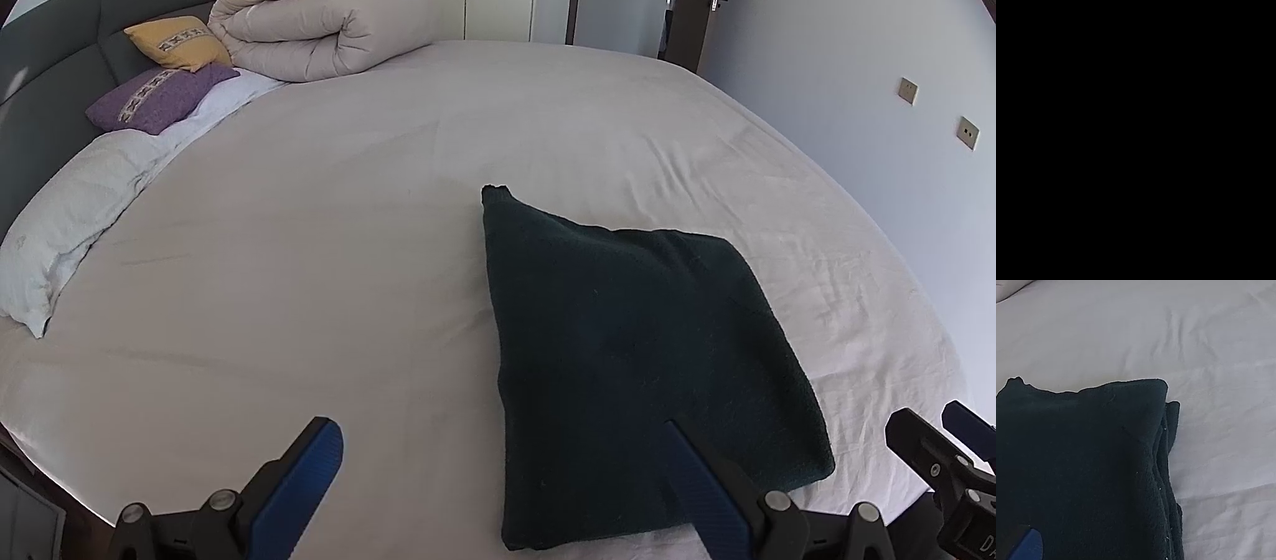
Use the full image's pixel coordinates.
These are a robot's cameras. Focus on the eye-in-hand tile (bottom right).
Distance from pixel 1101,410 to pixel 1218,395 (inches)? approx 6.3 in
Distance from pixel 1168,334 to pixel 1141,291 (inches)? approx 13.0 in
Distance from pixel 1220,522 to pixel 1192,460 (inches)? approx 3.2 in
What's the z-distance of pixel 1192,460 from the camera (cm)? 32.0 cm or so.
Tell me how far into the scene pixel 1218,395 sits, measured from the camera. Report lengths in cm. 39.4 cm or so.
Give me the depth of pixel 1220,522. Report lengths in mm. 261 mm.
